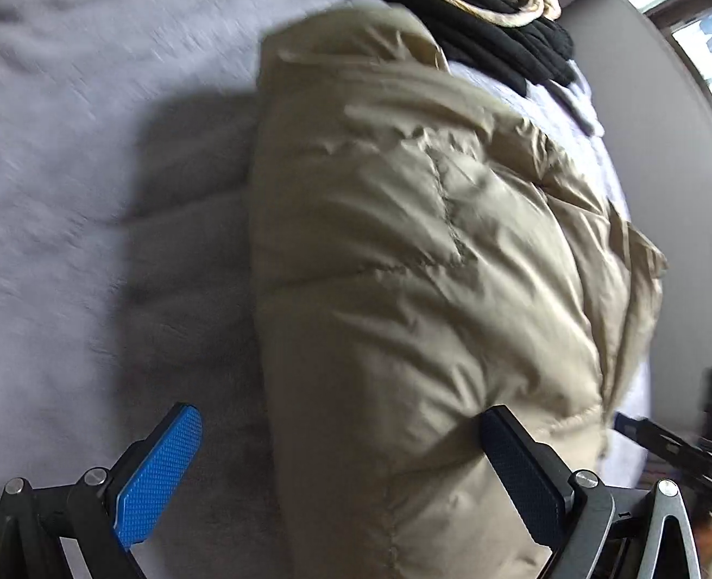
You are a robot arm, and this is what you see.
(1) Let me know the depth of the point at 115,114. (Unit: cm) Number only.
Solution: 18.0
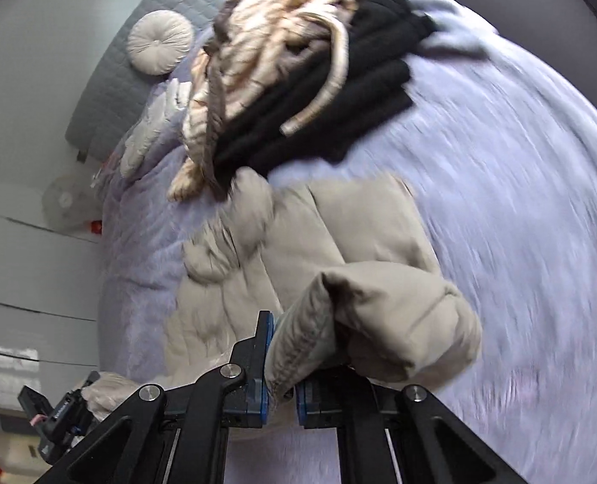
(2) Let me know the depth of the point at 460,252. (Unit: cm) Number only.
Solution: 24.9
